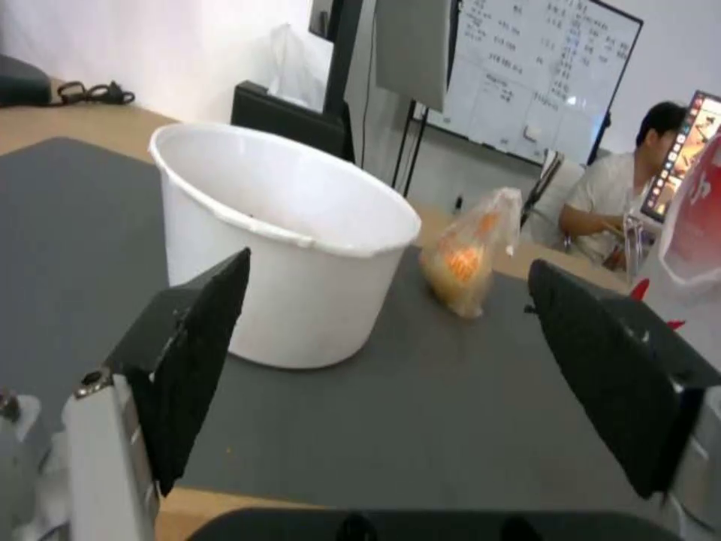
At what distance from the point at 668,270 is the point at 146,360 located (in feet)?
1.874

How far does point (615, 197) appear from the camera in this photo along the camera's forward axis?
6.160ft

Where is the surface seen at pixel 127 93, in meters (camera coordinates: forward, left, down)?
(0.699, 0.451, -0.259)

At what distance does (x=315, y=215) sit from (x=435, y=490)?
255 mm

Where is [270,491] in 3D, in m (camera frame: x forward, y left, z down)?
(0.207, 0.051, 0.094)

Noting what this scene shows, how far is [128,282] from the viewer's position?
0.996 feet

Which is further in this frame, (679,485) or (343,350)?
(343,350)

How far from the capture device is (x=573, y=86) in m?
2.853

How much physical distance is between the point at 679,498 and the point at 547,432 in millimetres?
280

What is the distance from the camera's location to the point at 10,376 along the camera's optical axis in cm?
20.7

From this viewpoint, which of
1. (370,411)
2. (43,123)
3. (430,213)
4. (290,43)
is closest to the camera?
(370,411)

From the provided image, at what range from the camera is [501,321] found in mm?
485

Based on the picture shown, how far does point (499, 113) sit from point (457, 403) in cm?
292.1

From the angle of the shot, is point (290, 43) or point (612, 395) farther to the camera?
point (290, 43)

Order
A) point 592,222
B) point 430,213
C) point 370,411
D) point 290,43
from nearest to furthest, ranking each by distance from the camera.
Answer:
1. point 370,411
2. point 290,43
3. point 430,213
4. point 592,222

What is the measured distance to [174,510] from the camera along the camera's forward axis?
184 millimetres

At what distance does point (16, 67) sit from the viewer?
0.567 m

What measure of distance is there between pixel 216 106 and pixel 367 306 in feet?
2.016

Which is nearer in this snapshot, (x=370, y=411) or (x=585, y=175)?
(x=370, y=411)

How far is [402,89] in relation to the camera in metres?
1.947

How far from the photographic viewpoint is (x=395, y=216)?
367 mm

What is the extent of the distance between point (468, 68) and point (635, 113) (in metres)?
1.477

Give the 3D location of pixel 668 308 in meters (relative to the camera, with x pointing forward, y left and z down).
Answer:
(0.490, -0.417, 0.037)
